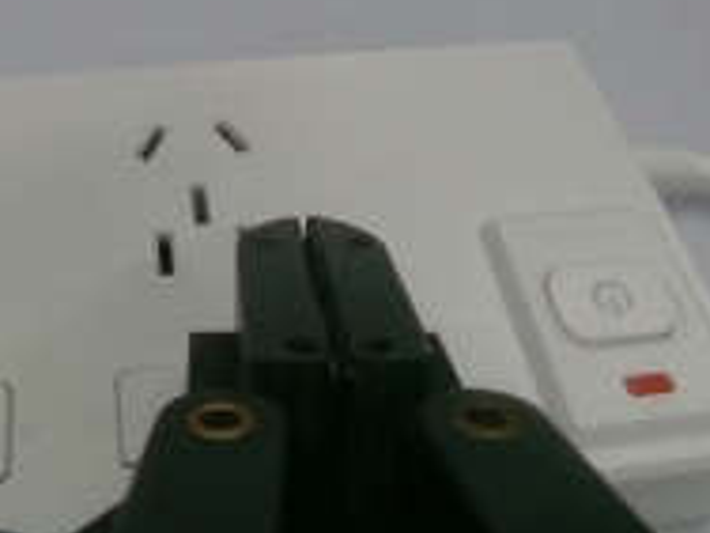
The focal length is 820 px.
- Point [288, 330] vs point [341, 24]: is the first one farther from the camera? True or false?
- False.
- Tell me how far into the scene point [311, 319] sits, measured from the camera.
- 8.5 cm.
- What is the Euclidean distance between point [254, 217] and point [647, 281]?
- 6.1 cm.
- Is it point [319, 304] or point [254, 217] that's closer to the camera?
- Point [319, 304].
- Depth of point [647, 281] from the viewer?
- 13.4 cm.
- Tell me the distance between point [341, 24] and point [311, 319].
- 13.1 cm.
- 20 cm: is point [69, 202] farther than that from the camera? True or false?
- False.
